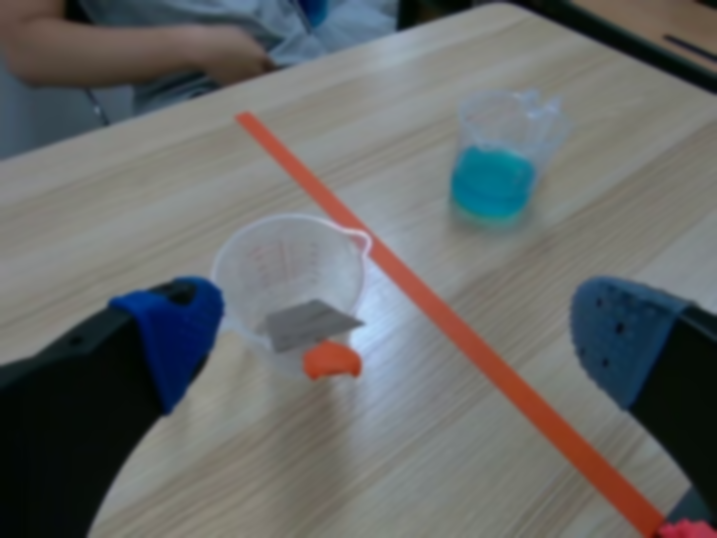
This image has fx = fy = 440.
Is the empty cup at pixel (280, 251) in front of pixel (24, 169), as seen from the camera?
yes
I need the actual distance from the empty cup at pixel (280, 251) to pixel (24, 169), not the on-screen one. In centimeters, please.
32.8 cm
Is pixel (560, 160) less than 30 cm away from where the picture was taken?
no
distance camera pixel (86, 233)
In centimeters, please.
39.2 cm
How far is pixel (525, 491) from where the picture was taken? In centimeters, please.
27.5 cm
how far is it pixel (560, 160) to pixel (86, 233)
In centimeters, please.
48.3 cm
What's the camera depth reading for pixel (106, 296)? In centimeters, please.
35.2 cm
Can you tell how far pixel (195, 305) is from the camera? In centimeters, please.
10.0 cm
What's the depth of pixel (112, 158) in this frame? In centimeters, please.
45.6 cm
